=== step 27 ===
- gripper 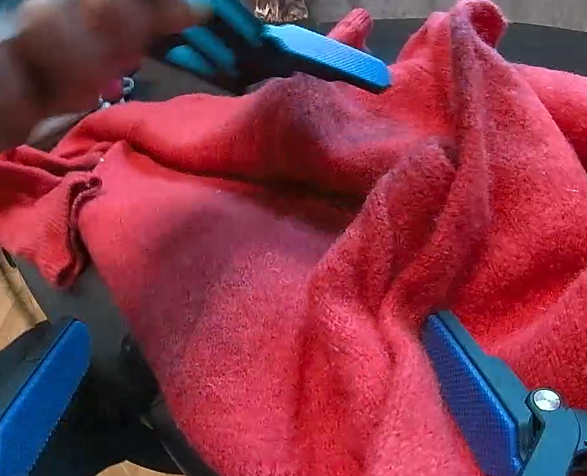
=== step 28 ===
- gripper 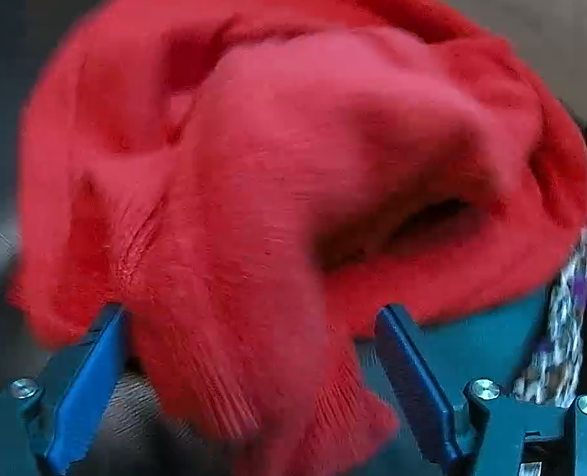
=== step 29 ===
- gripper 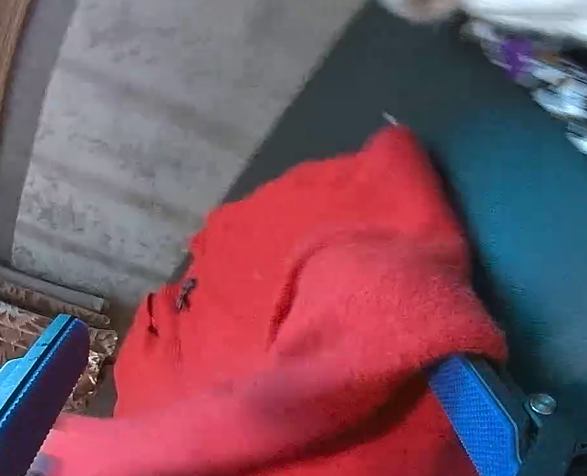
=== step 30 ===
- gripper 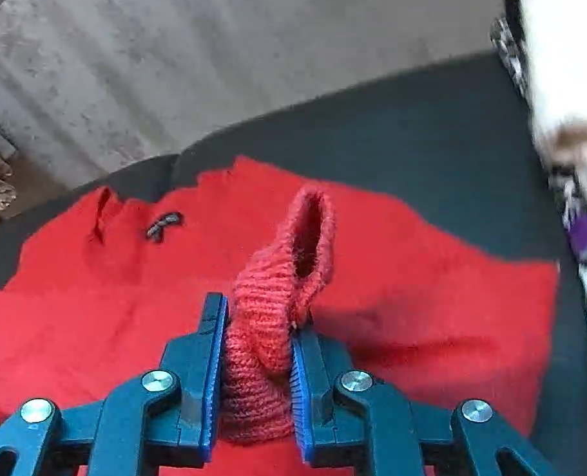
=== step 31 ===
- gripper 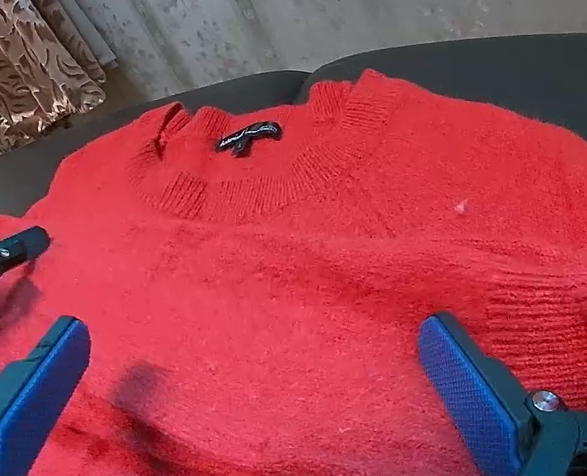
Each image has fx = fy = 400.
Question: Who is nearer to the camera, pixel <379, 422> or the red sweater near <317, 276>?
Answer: Pixel <379, 422>

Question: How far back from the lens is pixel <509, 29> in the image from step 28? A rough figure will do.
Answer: Approximately 20 in

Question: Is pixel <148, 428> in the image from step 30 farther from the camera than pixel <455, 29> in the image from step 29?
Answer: No

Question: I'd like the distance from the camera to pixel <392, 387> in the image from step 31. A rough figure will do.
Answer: Approximately 4 in

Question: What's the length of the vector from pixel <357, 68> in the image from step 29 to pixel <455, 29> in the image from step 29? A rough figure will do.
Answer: Approximately 4 in

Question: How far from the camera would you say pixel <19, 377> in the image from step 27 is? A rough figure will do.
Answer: Approximately 3 in

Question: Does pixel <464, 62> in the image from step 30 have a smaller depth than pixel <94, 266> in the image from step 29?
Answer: Yes

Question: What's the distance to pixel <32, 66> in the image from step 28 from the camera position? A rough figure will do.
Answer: Approximately 10 in

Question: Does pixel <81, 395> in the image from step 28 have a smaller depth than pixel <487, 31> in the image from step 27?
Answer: Yes

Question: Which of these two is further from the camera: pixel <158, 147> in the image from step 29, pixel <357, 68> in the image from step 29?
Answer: Pixel <158, 147> in the image from step 29

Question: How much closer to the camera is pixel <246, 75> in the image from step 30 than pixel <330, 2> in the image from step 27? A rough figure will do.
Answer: 10 in

